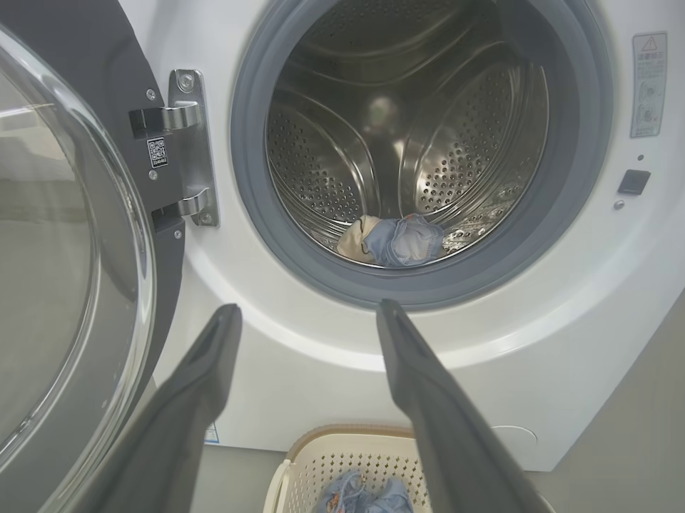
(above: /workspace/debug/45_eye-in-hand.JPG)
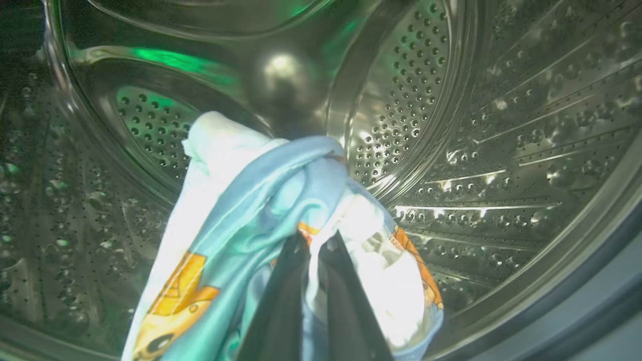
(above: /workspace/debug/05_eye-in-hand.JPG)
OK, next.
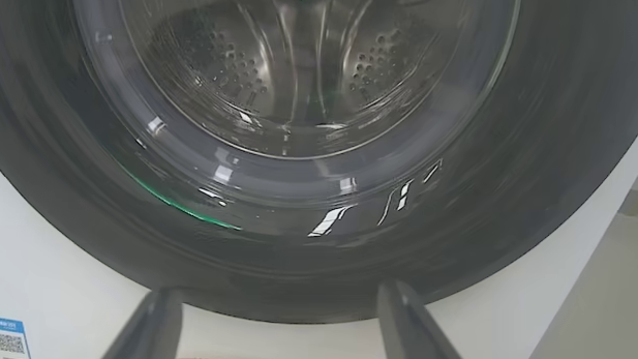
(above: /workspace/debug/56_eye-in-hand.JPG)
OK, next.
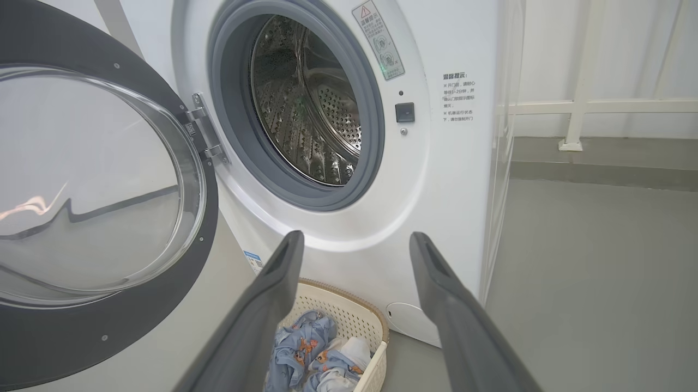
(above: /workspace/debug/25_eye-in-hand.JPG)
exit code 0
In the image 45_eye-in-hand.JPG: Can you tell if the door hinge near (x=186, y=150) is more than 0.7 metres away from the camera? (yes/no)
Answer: No.
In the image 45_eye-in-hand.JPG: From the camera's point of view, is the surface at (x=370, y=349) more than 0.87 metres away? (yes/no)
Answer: No.
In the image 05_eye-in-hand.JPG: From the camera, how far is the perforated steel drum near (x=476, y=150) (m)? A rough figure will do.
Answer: 0.32 metres.
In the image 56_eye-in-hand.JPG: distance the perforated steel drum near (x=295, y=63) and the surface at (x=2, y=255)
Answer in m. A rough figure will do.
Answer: 0.32 metres.
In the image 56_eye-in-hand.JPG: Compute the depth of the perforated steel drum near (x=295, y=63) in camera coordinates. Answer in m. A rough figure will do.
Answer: 0.43 metres.
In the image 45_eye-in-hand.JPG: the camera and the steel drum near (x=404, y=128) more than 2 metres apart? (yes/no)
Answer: No.
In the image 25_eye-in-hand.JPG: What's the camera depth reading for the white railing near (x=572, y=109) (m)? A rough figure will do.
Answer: 0.91 metres.
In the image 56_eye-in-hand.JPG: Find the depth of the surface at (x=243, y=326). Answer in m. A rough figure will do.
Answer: 0.49 metres.
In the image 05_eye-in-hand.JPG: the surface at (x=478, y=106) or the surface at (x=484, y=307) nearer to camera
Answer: The surface at (x=484, y=307).
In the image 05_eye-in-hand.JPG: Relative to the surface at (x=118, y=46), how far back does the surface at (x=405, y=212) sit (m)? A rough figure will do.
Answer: 0.12 metres.
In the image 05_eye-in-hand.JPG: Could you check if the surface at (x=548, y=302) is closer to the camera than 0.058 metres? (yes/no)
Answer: No.
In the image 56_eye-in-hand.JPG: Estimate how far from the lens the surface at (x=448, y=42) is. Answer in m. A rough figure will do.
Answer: 0.40 metres.
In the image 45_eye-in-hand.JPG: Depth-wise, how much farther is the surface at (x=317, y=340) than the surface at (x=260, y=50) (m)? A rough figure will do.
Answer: 0.14 metres.
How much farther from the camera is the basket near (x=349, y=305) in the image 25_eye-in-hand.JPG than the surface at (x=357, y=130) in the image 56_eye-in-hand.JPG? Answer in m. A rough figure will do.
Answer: 0.09 metres.
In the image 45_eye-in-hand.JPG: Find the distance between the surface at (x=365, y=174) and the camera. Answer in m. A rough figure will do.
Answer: 0.67 metres.
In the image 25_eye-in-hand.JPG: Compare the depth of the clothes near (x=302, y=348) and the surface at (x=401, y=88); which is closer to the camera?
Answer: The surface at (x=401, y=88).
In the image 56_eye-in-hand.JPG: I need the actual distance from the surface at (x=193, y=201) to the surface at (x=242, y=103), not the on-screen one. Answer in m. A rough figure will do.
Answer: 0.09 metres.
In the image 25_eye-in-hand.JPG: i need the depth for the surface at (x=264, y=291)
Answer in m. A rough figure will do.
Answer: 0.08 metres.
